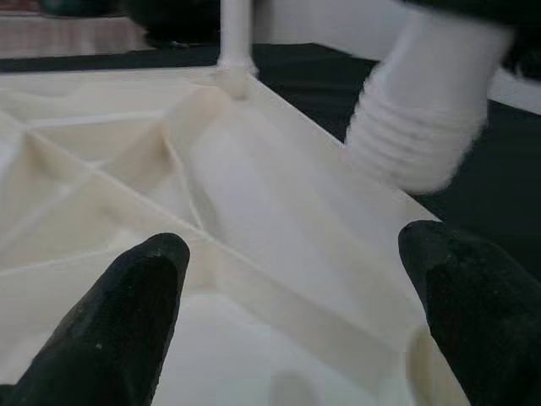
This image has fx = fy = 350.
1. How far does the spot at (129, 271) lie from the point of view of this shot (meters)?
0.074 meters
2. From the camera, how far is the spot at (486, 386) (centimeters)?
6.5 centimeters
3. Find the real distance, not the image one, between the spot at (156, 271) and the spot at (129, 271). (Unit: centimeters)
0.6 centimeters
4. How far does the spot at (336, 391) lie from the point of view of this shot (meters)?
0.152 meters
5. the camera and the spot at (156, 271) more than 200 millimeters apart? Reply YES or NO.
NO
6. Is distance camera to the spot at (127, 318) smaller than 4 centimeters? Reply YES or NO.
NO
